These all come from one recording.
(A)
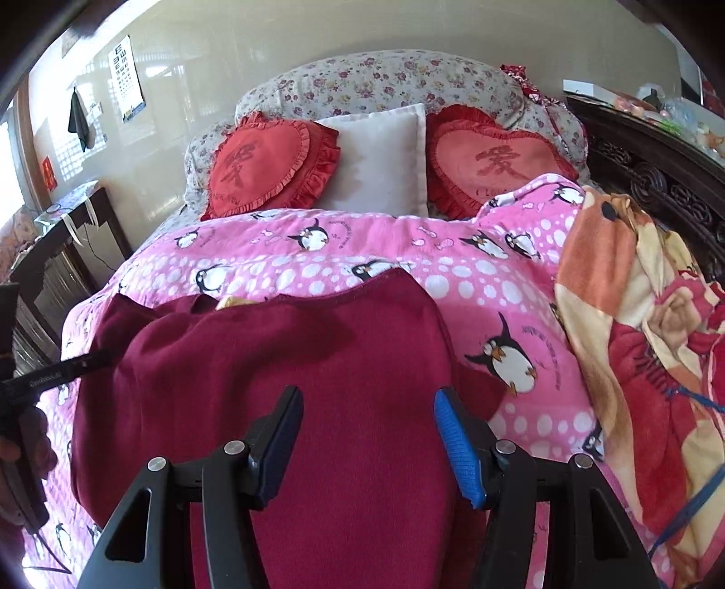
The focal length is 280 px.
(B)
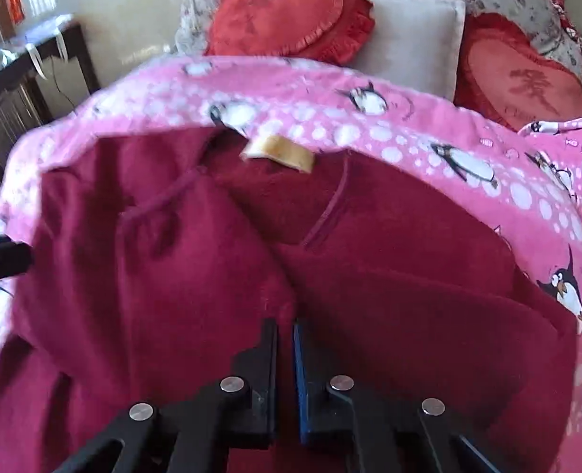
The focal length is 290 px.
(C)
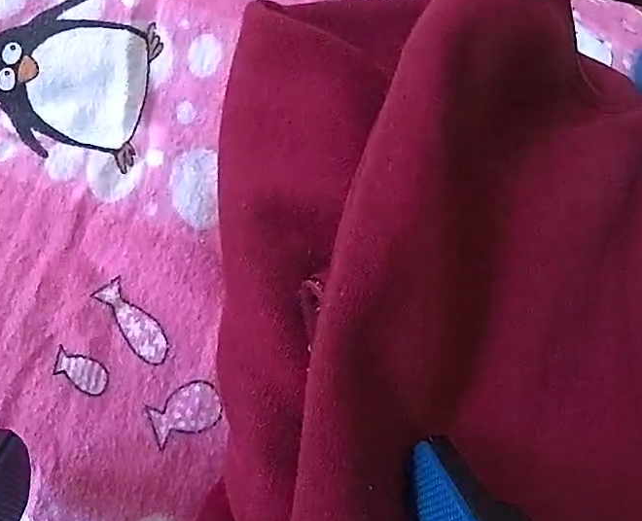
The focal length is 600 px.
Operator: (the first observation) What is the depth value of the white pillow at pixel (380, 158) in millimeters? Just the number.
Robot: 558
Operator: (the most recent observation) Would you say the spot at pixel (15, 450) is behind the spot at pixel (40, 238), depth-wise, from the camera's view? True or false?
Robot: false
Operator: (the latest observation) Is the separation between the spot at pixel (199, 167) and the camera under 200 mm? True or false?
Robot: true
